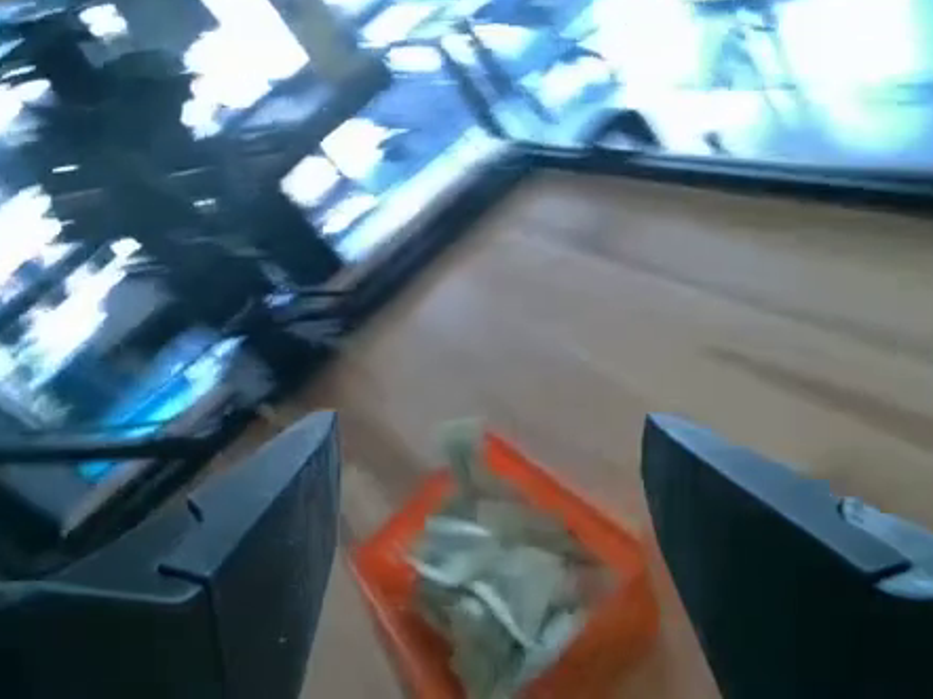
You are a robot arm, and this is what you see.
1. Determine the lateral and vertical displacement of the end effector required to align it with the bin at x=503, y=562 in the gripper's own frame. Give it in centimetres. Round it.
right: 2 / down: 18
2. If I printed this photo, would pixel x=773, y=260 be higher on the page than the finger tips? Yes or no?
Yes
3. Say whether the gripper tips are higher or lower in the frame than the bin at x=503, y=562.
Higher
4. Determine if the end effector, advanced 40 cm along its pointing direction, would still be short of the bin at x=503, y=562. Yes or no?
No
